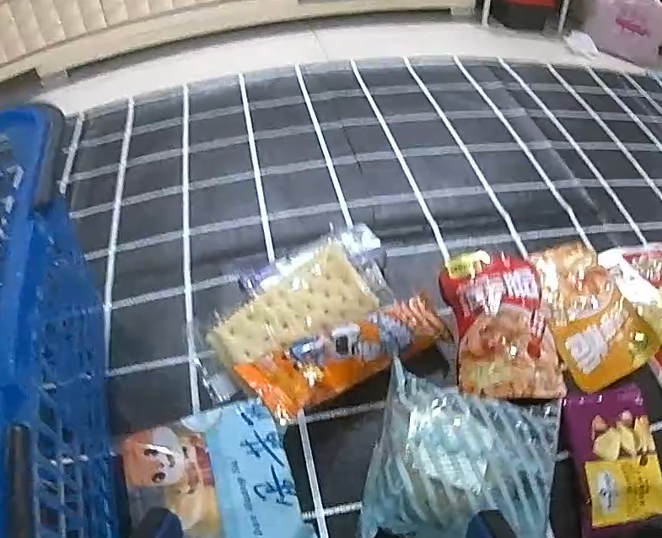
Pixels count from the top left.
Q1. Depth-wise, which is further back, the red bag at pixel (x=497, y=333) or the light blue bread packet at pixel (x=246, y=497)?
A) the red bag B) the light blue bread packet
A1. A)

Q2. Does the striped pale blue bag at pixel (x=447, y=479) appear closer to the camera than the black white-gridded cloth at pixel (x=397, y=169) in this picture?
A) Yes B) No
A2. A)

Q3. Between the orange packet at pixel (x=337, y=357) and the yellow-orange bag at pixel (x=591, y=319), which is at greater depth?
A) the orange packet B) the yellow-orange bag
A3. B)

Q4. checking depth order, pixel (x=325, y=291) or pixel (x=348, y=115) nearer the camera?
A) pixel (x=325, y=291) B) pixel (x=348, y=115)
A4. A)

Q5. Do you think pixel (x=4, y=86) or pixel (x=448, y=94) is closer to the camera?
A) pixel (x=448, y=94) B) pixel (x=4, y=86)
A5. A)

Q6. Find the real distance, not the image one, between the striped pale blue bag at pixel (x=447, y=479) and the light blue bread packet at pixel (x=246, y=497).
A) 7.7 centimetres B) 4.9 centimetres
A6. A)

